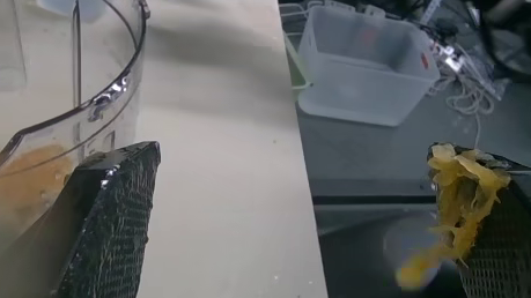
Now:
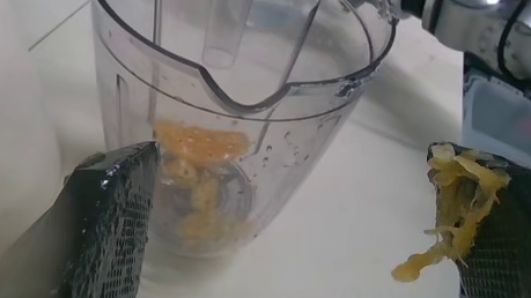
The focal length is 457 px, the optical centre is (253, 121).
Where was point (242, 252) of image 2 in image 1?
hidden
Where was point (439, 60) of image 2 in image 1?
[258, 7]
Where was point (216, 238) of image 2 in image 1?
hidden
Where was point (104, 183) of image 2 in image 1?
on the gripper
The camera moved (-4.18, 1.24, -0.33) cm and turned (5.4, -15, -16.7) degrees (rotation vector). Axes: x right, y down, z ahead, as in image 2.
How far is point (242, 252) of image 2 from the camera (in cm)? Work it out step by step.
Same point in image 1: hidden, so can't triangulate
Estimated depth ≈ 30.5 cm
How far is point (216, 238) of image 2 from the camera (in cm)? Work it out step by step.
Same point in image 1: hidden, so can't triangulate
Estimated depth ≈ 26.5 cm
